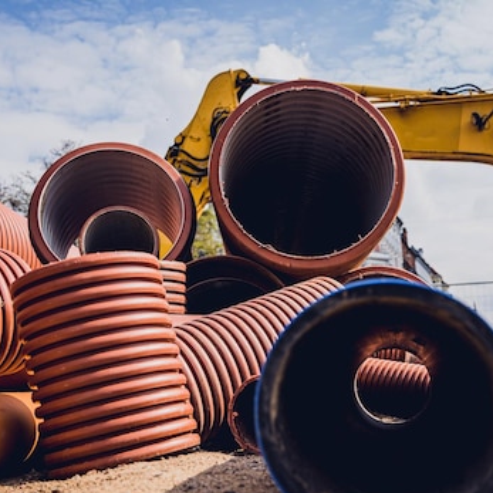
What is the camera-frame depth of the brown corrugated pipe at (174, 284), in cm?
539.5
